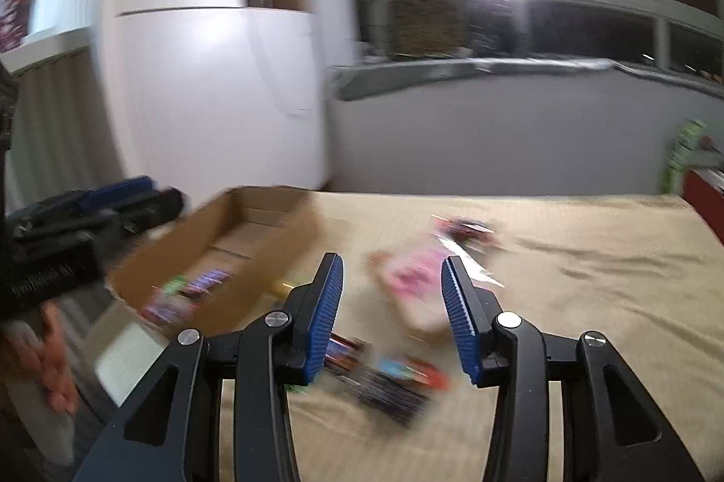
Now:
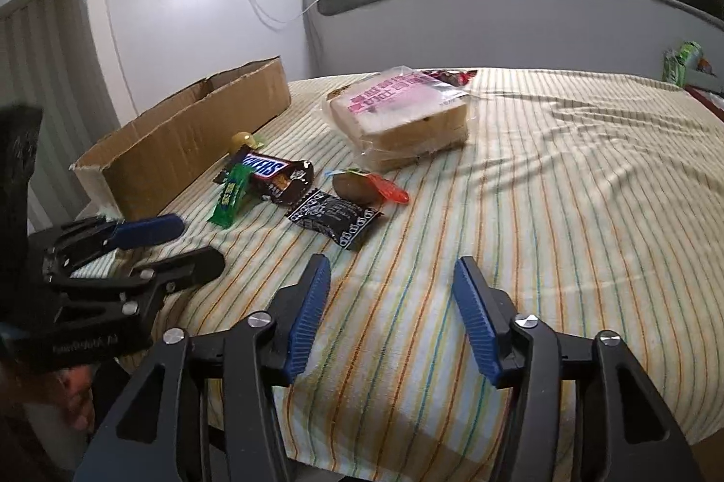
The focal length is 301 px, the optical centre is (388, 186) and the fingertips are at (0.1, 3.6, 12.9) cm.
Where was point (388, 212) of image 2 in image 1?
[435, 397]
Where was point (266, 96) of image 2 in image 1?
[302, 237]
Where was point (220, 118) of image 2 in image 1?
[265, 270]
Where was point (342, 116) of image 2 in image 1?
[387, 291]
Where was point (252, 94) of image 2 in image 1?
[291, 240]
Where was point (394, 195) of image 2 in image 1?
[440, 383]
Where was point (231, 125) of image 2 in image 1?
[273, 272]
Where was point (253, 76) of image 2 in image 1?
[292, 223]
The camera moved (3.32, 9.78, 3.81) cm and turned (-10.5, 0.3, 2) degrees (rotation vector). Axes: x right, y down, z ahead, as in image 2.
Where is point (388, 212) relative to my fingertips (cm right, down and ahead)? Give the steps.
In image 1: (435, 397)
Lens distortion: too large to triangulate
Depth ~ 15.9 cm
Right of the camera = (x - centre x) * depth / focal length = (388 - 388) * 15.9 / 301 = 0.0 cm
Down from the camera = (y - centre y) * depth / focal length = (212 - 186) * 15.9 / 301 = 1.4 cm
Offset = (right, down, depth) - fingertips = (0.0, 1.4, 15.9) - (0.1, 3.6, 12.9) = (-0.1, -2.2, 3.0) cm
Between the fingers? no
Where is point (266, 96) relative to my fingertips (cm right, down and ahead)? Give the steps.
In image 1: (302, 237)
Lens distortion: too large to triangulate
Depth ~ 29.9 cm
Right of the camera ~ -13.4 cm
Down from the camera ~ -9.9 cm
Offset = (right, down, depth) - fingertips = (-13.4, -9.9, 29.9) - (0.1, 3.6, 12.9) = (-13.5, -13.5, 17.0) cm
Between the fingers? no
